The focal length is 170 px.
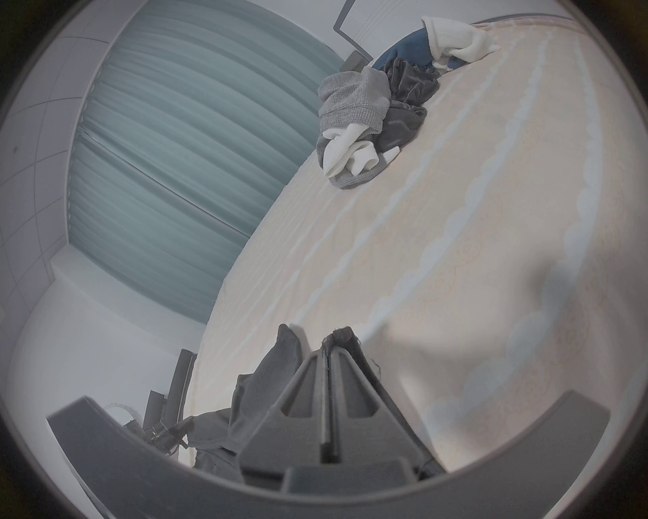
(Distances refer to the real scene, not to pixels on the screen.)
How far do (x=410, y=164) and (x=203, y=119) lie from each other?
1603 mm

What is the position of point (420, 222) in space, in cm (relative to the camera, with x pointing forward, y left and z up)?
(13.1, -7.9, 3.0)

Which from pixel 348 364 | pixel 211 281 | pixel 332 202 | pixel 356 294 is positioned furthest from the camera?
pixel 211 281

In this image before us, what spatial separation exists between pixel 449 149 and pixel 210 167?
1.604m

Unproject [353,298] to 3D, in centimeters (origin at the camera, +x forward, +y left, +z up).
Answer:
(15.2, -2.6, -3.4)

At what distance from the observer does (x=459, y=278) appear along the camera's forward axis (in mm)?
88

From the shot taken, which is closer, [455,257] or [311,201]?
[455,257]

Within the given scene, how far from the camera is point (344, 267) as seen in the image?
0.600 feet

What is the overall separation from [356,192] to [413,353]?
0.220 meters

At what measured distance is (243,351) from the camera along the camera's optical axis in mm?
294

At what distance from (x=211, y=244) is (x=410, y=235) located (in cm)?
182.9

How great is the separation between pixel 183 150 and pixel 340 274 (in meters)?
1.691

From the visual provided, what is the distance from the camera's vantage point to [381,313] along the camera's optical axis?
0.122 meters

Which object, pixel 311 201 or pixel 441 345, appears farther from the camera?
pixel 311 201

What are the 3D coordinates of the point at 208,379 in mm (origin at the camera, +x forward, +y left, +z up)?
(422, 364, -376)

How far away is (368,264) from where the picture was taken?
15.7 cm

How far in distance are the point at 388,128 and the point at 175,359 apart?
269.4cm

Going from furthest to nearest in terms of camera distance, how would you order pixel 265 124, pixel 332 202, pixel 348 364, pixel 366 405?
pixel 265 124 → pixel 332 202 → pixel 348 364 → pixel 366 405

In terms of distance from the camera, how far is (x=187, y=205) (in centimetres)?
128.4

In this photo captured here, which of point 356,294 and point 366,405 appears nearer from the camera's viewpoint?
point 366,405

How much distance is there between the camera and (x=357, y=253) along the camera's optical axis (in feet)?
0.581

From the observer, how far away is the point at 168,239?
4.572 ft

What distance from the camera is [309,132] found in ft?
3.862
